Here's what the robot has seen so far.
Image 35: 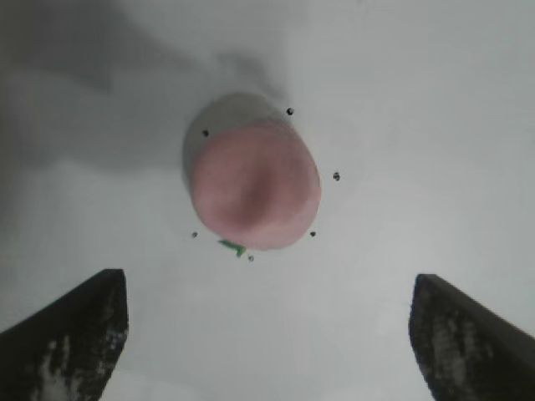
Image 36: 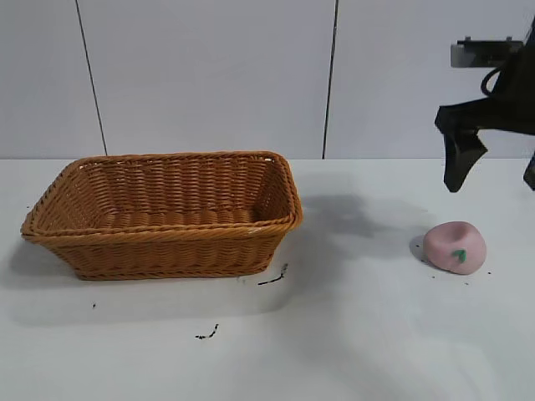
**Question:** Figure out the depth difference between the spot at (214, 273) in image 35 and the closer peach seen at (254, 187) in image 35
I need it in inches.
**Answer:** Around 1.8 in deeper.

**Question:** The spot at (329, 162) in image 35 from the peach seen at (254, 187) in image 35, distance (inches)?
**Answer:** roughly 2.4 in

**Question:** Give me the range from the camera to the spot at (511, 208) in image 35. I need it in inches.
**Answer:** 10.1 in from the camera.

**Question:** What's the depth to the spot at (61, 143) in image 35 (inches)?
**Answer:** About 9.9 in from the camera.

